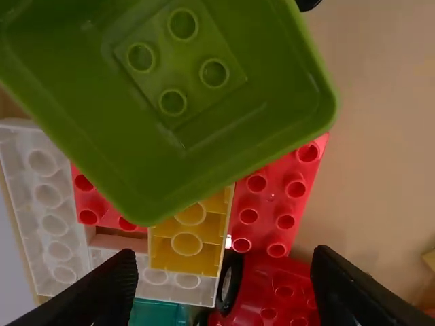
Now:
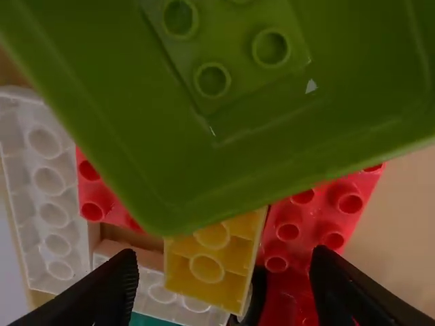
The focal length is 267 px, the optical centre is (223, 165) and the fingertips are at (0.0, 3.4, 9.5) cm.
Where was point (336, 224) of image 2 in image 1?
[286, 207]
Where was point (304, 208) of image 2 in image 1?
[259, 196]
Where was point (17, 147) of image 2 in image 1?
[18, 169]
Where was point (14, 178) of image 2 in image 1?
[18, 196]
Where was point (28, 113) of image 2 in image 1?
[27, 140]
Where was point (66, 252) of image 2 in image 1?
[68, 257]
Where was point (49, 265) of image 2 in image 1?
[54, 271]
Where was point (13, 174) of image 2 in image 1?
[16, 193]
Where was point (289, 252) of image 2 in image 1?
[251, 234]
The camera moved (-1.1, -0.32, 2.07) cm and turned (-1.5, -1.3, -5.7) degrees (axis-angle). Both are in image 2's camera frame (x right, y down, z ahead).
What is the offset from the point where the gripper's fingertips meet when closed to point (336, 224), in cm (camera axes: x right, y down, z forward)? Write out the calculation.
Same point in image 1: (286, 207)
Lens distortion: small
Without the rotation = (286, 207) rotated by (1.5, 1.3, 5.7) degrees = (288, 206)
Disparity in x = 288 - 336 = -48 px
Pixels from centre = 288 - 223 = 65 px
Depth = (focal length * move right - pixels from centre * move ahead) / disparity = (267 * (-1.1) - 65 * 2.07) / (-48) = (-293.7 - 134.55) / (-48) = -428.25 / (-48) = 8.9 cm
Right of the camera = (x - centre x) * depth / focal length = (336 - 223) * 8.9 / 267 = 3.8 cm
Down from the camera = (y - centre y) * depth / focal length = (224 - 165) * 8.9 / 267 = 2.0 cm
Offset = (right, down, depth) - fingertips = (3.8, 2.0, 8.9) - (0.0, 3.4, 9.5) = (3.8, -1.4, -0.6) cm
Between the fingers? maybe
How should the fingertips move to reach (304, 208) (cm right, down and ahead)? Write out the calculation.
Same point in image 1: (259, 196)
Lens distortion: small
Without the rotation = (259, 196) rotated by (1.5, 1.3, 5.7) degrees = (262, 193)
Disparity in x = 262 - 304 = -42 px
Pixels from centre = 262 - 223 = 39 px
Depth = (focal length * move right - pixels from centre * move ahead) / disparity = (267 * (-1.1) - 39 * 2.07) / (-42) = (-293.7 - 80.73) / (-42) = -374.43 / (-42) = 8.9 cm
Right of the camera = (x - centre x) * depth / focal length = (304 - 223) * 8.9 / 267 = 2.7 cm
Down from the camera = (y - centre y) * depth / focal length = (208 - 165) * 8.9 / 267 = 1.4 cm
Offset = (right, down, depth) - fingertips = (2.7, 1.4, 8.9) - (0.0, 3.4, 9.5) = (2.7, -2.0, -0.6) cm
Between the fingers? no
